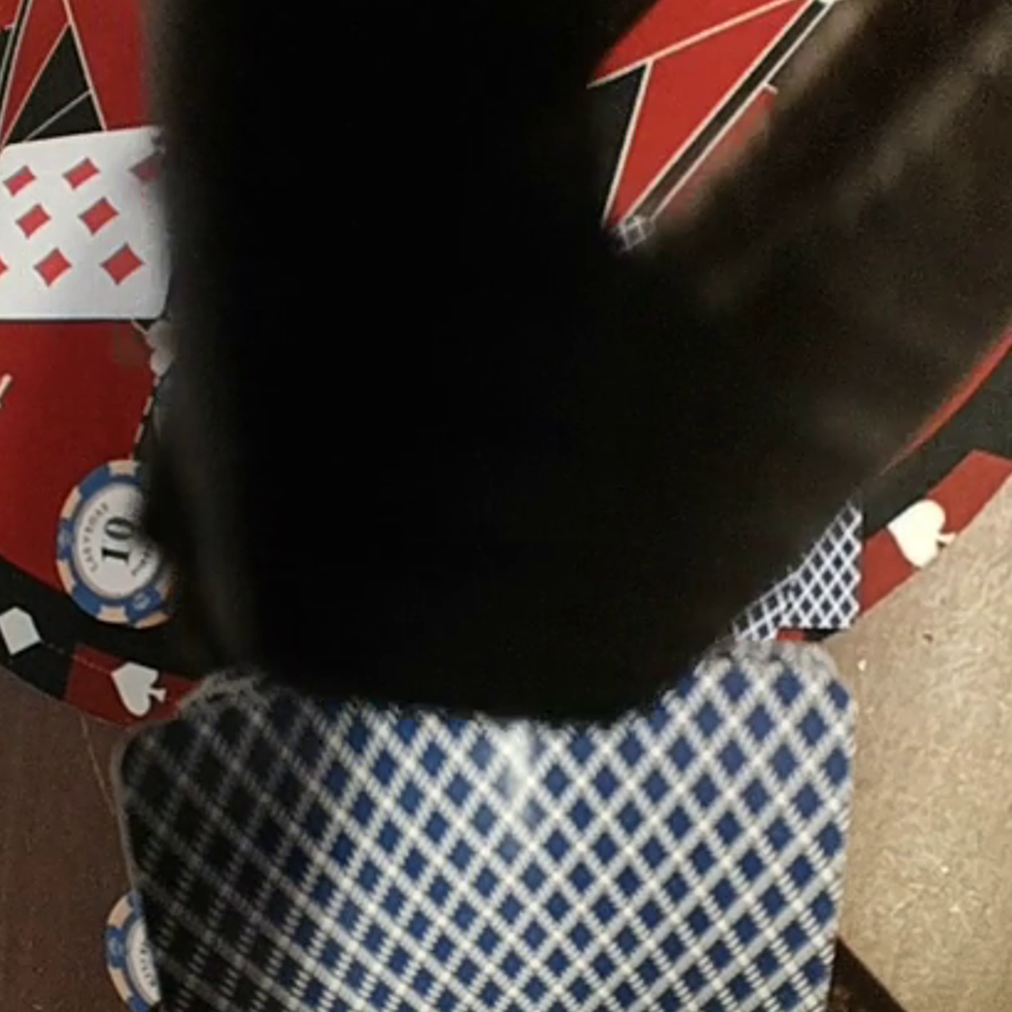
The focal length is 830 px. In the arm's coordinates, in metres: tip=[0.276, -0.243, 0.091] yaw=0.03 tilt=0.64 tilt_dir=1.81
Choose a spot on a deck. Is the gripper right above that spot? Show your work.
Deck: pixel (498, 887)
Going straight down, the gripper lands at: (528, 919)
Gap right in the picture ≈ 0.002 m
Gap up in the picture ≈ 0.015 m
Picture right, in the arm's axes = (cos(yaw), sin(yaw)) = (cos(0.03), sin(0.03)) = (1.000, 0.030)
Picture up, in the arm's axes = (-sin(yaw), cos(yaw)) = (-0.030, 1.000)
Move = gap right × picture right + gap up × picture up = 0.002 × (1.000, 0.030) + 0.015 × (-0.030, 1.000) = (0.002, 0.015) m
New position = tip + move = (0.276, -0.243) + (0.002, 0.015) = (0.278, -0.228) m
Distance to move = √(0.002² + 0.015²) = 0.015 m
Lined up (within 0.02 m)? 0.015 < 0.02, so yes
